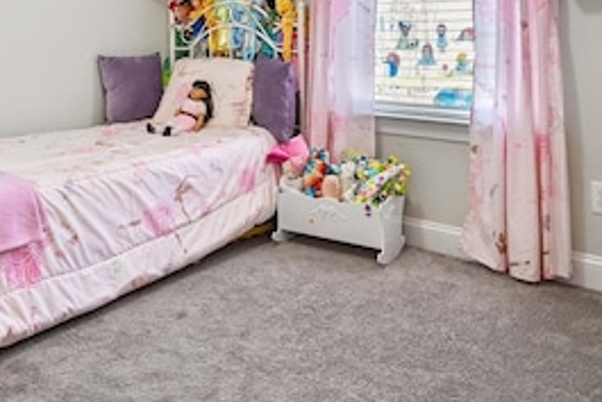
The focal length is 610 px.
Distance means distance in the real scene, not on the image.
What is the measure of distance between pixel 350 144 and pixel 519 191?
84 centimetres

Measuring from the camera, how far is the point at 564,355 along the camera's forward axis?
6.92 feet

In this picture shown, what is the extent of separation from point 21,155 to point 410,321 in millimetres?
1676

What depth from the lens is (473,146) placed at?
275 cm

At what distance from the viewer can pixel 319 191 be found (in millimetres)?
3006

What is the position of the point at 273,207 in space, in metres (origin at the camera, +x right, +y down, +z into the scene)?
(-0.15, 0.01, 3.16)

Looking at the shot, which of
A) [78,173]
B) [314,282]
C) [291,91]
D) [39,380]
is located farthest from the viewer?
[291,91]

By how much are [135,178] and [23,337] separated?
0.67 meters

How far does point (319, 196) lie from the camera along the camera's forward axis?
2998 mm

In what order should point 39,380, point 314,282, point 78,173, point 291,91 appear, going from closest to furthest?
1. point 39,380
2. point 78,173
3. point 314,282
4. point 291,91

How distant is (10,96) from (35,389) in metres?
1.73

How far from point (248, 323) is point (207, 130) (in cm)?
121

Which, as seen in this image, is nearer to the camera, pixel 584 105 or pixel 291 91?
pixel 584 105

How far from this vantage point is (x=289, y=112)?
317 cm

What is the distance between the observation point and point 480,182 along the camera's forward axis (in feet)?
9.04

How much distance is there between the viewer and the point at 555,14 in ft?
8.07

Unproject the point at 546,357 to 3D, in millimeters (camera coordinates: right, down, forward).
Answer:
(762, 467, 2092)

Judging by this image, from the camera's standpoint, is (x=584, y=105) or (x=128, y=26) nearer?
(x=584, y=105)

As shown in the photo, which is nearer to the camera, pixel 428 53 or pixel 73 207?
pixel 73 207

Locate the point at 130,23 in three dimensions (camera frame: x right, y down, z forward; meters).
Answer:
(-1.04, -1.08, 3.52)

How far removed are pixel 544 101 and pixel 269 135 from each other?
52.1 inches

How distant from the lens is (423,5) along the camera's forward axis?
2.92 meters

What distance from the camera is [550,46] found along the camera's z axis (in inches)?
97.7
